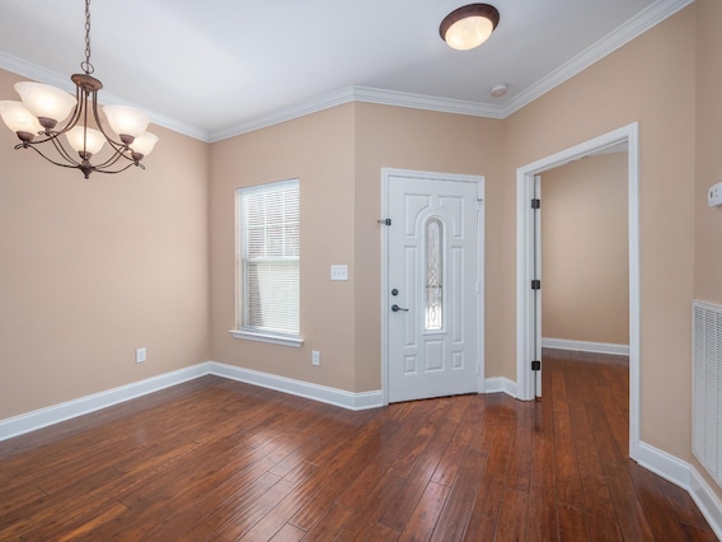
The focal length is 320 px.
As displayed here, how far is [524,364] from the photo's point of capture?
3014 mm

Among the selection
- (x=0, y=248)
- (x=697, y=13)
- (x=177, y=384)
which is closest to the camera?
(x=697, y=13)

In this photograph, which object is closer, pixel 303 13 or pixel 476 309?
pixel 303 13

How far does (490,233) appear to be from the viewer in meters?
3.21

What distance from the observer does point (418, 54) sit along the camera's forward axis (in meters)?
2.39

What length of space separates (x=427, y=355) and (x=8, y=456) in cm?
322

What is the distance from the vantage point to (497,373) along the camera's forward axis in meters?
3.25

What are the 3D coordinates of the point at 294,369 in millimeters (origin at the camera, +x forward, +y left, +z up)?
(3254, 683, -1005)

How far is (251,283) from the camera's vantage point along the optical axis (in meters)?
3.69

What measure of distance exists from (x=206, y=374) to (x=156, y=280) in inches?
49.6

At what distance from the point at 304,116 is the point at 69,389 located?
3.23 meters

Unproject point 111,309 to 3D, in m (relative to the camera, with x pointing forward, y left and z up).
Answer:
(2.97, 2.35, -0.36)

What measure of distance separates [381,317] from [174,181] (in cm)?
270

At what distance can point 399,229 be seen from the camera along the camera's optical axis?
300cm

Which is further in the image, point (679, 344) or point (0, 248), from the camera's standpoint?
point (0, 248)

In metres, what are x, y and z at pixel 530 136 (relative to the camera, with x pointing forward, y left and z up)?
(2.92, -1.54, 1.22)

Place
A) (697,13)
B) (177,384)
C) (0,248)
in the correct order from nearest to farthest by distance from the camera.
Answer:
(697,13) < (0,248) < (177,384)

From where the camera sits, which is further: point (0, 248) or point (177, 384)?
point (177, 384)

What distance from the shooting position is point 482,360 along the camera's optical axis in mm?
3189

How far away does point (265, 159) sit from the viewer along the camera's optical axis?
3429mm

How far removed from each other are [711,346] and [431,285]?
1.85 metres

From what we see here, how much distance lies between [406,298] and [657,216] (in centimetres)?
184

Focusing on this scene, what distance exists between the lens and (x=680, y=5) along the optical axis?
1886mm
